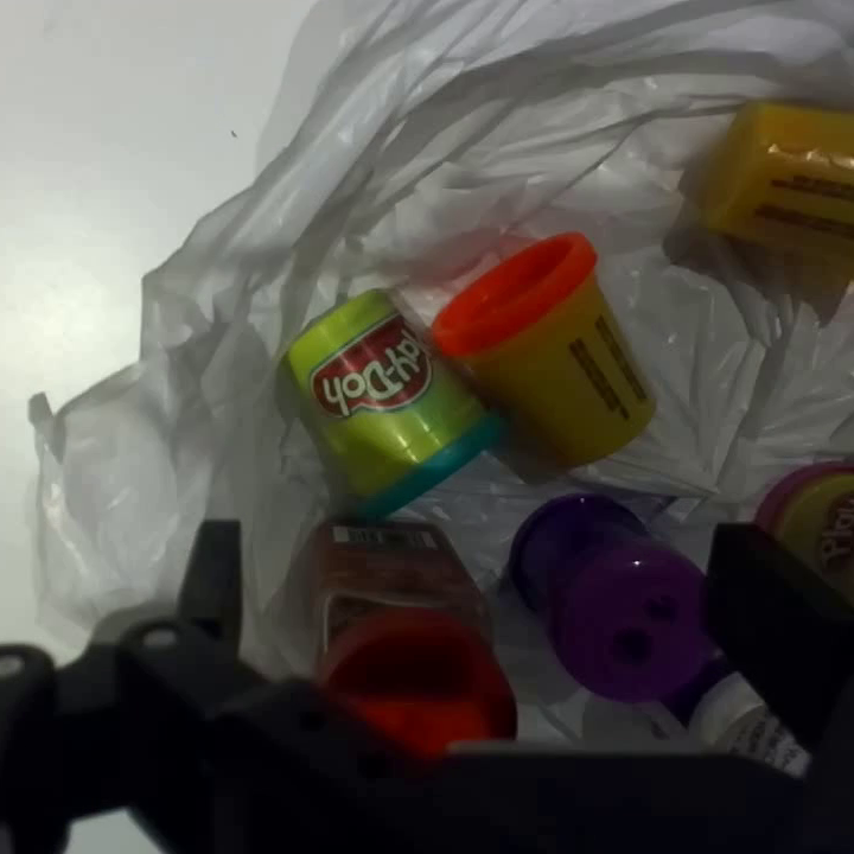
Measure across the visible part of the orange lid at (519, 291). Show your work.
True size: about 5.0 cm
Edge pixels: (438, 347), (590, 243)
Size in pixels = sqrt((590 - 438)^2 + (347 - 243)^2) = 184 px
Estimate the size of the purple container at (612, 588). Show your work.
True size: about 6.8 cm
Edge pixels: (530, 517), (692, 679)
Size in pixels = sqrt((692 - 530)^2 + (679 - 517)^2) = 229 px
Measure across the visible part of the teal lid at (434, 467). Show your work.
True size: about 4.8 cm
Edge pixels: (364, 517), (503, 420)
Size in pixels = sqrt((503 - 364)^2 + (517 - 420)^2) = 169 px
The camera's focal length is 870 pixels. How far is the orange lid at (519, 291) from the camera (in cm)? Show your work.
Depth = focal length * true size / size in pixels = 870 * 5.0 / 184 = 23.6 cm
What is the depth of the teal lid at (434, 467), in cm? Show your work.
Depth = focal length * true size / size in pixels = 870 * 4.8 / 169 = 24.7 cm
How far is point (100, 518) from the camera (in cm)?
19.1
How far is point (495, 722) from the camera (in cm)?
18.4
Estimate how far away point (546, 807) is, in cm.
8.8
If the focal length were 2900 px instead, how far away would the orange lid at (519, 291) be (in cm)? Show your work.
Depth = focal length * true size / size in pixels = 2900 * 5.0 / 184 = 78.8 cm
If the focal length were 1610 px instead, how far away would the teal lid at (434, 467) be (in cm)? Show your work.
Depth = focal length * true size / size in pixels = 1610 * 4.8 / 169 = 45.7 cm
